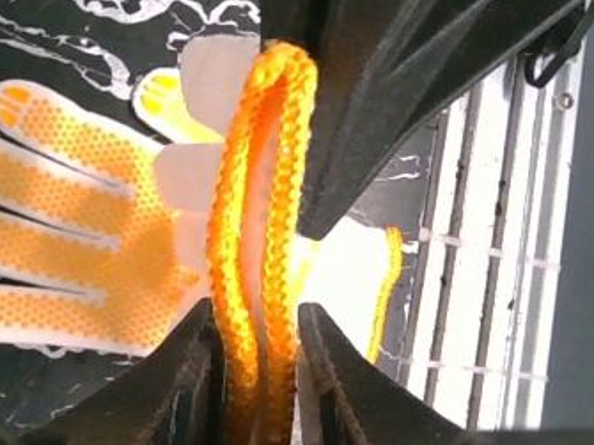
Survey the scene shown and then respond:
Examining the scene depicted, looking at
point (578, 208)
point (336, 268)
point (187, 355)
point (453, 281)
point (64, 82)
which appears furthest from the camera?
point (578, 208)

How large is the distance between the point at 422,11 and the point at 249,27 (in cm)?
27.4

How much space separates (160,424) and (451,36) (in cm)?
9.0

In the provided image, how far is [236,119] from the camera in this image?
114 millimetres

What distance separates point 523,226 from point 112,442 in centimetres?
38.5

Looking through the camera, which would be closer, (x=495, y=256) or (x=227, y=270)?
(x=227, y=270)

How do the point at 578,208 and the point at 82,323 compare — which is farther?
the point at 578,208

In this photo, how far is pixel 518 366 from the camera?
1.343ft

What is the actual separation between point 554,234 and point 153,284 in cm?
24.6

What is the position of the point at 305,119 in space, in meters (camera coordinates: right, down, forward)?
(0.001, -0.017, 0.113)

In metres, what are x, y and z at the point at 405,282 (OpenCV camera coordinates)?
(0.060, 0.034, 0.391)

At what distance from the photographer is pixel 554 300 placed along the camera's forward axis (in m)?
0.424

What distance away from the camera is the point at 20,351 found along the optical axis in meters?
0.314

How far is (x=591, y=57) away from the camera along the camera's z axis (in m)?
0.458

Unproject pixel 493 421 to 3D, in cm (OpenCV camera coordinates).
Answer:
(11.2, 11.3, 39.8)

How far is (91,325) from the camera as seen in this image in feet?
1.056

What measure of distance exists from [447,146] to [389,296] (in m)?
0.098

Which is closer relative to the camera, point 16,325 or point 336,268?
point 16,325

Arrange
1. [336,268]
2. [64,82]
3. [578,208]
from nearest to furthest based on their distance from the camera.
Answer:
[64,82], [336,268], [578,208]

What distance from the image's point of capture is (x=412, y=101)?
0.139 metres

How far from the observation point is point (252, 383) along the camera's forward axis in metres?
0.117

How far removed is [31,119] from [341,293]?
0.578ft

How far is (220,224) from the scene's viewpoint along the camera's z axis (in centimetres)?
11.4
